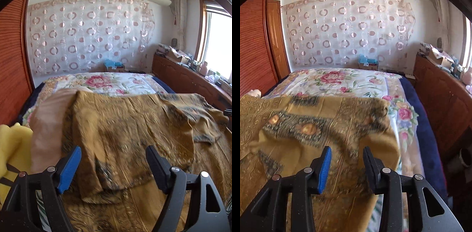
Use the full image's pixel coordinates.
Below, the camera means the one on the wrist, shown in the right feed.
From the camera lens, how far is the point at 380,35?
1465 mm

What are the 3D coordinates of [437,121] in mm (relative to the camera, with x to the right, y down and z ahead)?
(950, 45, 1059)

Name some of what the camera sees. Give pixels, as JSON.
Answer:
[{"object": "bed", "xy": [348, 80]}]

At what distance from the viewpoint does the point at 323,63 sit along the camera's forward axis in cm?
186.7

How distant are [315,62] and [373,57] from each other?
1.064 m

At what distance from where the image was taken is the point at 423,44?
4.116 feet

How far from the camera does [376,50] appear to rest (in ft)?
5.434

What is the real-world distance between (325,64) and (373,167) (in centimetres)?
213.4

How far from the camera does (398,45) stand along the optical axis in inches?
60.24

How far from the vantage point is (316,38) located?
60.32 inches

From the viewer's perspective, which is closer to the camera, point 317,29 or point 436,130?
point 436,130

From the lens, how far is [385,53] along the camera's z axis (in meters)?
1.666

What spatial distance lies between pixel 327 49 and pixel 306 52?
1.334ft

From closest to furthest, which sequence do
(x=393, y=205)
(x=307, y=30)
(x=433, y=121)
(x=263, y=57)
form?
(x=393, y=205)
(x=263, y=57)
(x=433, y=121)
(x=307, y=30)

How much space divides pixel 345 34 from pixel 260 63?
1347 mm

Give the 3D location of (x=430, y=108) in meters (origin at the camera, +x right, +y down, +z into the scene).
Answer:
(0.958, -0.107, 1.213)

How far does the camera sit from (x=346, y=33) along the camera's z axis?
4.853 ft

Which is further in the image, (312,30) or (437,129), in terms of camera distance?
(312,30)
